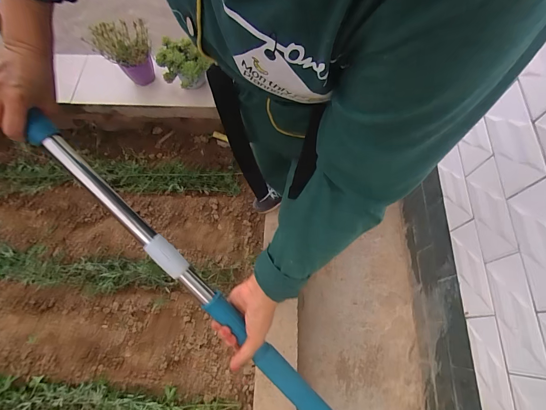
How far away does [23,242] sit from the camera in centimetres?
133.0

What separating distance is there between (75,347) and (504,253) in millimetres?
1453

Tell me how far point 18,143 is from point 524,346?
2.053 meters

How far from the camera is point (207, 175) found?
4.769 feet

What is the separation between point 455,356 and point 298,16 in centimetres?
107.7

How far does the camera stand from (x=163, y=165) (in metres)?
1.472

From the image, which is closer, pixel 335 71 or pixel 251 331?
pixel 335 71

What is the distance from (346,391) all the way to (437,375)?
12.68 inches

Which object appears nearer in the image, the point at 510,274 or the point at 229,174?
the point at 510,274

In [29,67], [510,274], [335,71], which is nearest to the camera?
[335,71]

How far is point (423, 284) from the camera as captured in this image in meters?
1.158

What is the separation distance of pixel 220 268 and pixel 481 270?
90.3 centimetres

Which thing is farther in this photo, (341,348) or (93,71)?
(93,71)

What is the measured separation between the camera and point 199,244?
1.352 m

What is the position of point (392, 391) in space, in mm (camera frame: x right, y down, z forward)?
(441, 687, 1141)

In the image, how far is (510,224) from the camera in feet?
2.452

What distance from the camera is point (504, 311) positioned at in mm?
743

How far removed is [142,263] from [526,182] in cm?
127.5

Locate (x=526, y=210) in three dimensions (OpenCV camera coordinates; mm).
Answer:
(561, 11, 684)

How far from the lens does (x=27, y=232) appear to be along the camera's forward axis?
1.359m

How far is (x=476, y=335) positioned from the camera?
840 mm

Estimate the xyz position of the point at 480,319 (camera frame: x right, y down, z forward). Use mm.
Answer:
(555, 307, 826)

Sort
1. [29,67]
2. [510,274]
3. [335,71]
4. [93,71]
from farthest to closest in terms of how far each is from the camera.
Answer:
1. [93,71]
2. [510,274]
3. [29,67]
4. [335,71]
